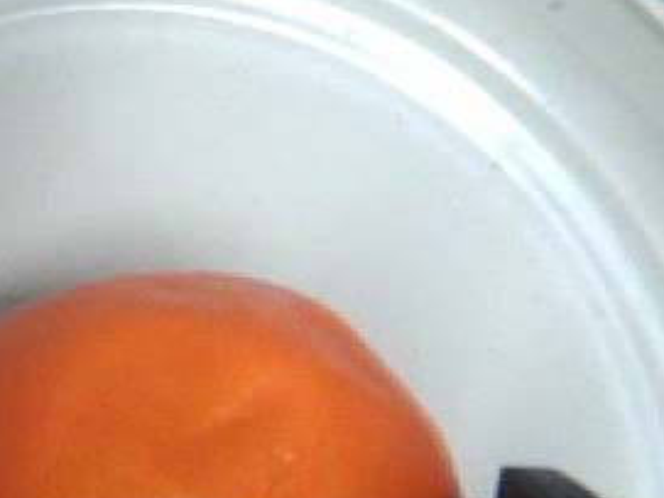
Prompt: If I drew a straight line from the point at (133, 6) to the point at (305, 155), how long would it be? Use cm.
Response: About 3 centimetres

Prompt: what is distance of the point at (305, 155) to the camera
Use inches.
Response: About 7 inches

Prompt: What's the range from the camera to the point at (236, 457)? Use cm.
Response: About 10 centimetres

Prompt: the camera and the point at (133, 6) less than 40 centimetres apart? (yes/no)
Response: Yes

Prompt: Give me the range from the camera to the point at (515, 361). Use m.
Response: About 0.19 metres

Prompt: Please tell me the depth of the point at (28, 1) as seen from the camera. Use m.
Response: About 0.17 metres

